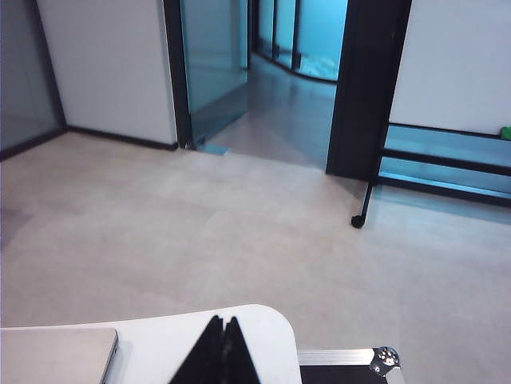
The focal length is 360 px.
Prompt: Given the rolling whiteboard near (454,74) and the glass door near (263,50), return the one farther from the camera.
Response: glass door

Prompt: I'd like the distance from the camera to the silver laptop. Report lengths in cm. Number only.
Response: 37.2

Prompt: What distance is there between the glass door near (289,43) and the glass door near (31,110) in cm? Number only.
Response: 311.6

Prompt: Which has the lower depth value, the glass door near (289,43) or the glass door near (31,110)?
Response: glass door near (31,110)

